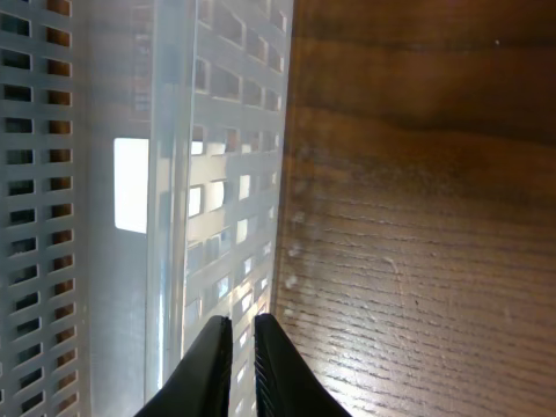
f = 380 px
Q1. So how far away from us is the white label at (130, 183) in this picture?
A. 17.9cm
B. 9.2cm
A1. A. 17.9cm

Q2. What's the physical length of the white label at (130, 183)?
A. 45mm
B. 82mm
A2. A. 45mm

